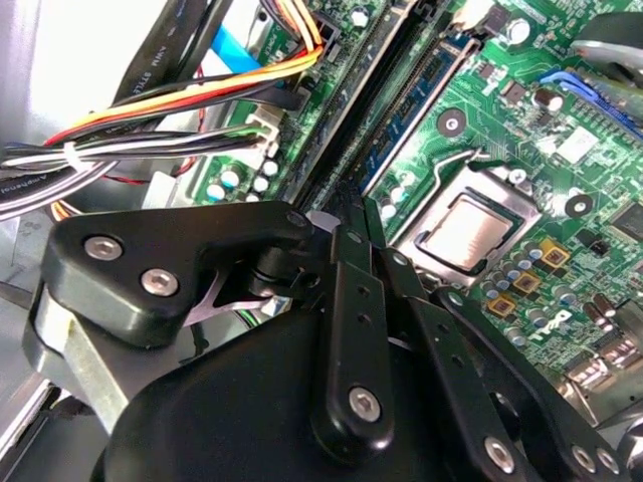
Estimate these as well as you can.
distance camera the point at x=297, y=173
0.164 m
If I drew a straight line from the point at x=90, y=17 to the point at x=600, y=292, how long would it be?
0.274 m
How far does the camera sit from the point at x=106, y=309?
0.071 m
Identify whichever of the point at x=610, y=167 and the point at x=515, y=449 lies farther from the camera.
The point at x=610, y=167
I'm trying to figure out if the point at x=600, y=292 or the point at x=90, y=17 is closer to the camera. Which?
The point at x=90, y=17
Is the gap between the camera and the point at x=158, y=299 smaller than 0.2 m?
Yes
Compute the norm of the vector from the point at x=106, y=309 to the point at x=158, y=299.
0.009 m
